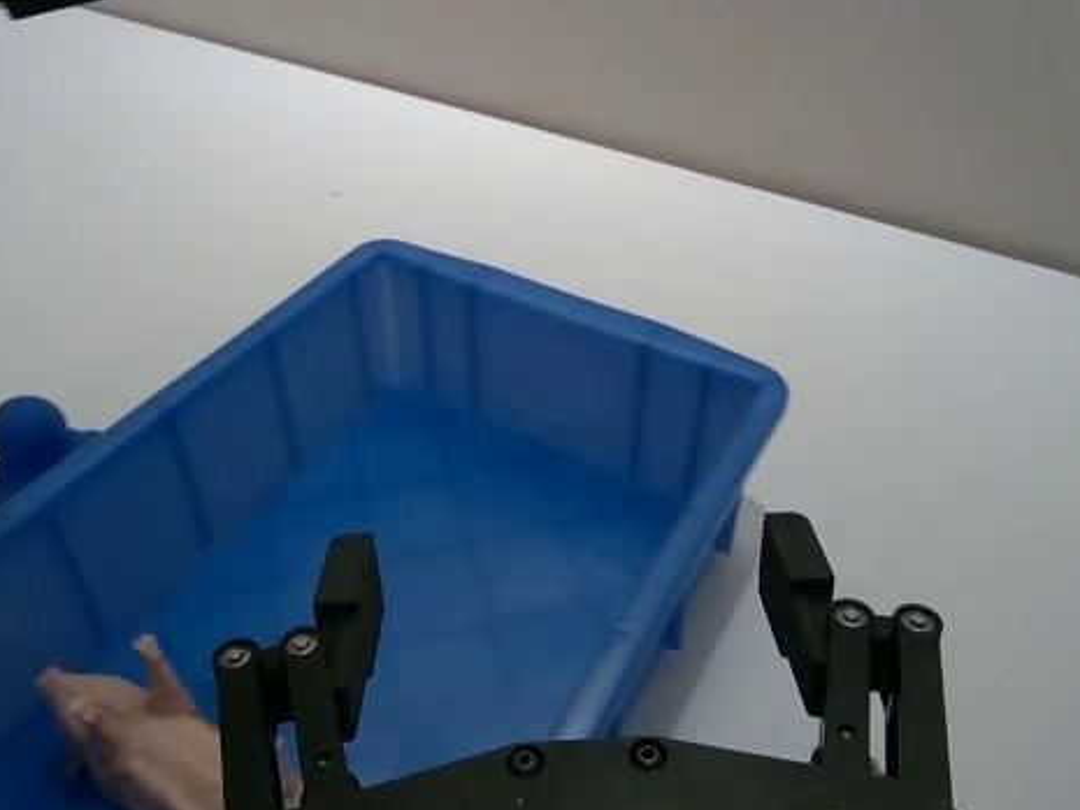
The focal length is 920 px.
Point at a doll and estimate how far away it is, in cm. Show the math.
Pixel: (156, 746)
Edge pixels: (101, 789), (202, 720)
Size in pixels = √((202 − 101)² + (789 − 720)²) = 122 px
Actual size ≈ 3.2 cm
Depth = focal length × actual size / size in pixels = 920 × 3.2 / 122 = 24.1 cm
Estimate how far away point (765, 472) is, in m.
0.373
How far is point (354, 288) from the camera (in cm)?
36.0
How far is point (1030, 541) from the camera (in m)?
0.344
